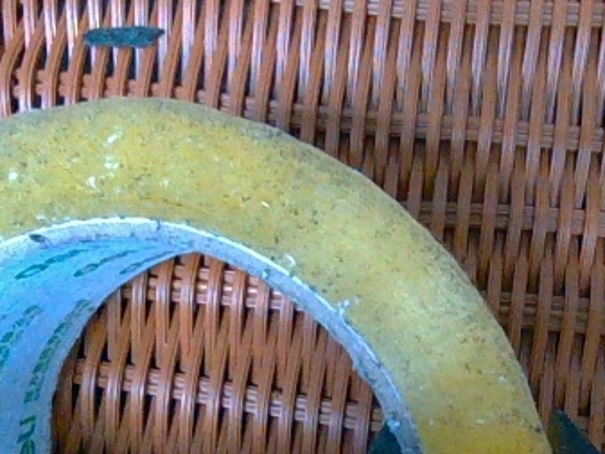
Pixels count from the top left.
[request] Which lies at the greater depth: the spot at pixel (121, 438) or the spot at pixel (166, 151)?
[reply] the spot at pixel (121, 438)
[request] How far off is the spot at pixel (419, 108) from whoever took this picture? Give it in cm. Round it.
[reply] roughly 15 centimeters
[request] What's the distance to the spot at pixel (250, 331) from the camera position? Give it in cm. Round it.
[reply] roughly 15 centimeters
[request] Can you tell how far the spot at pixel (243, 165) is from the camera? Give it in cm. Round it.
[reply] roughly 9 centimeters
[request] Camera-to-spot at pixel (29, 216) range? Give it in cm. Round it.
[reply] roughly 9 centimeters
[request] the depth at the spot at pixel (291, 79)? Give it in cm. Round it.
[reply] roughly 15 centimeters
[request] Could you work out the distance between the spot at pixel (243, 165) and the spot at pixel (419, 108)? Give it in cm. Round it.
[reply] roughly 7 centimeters
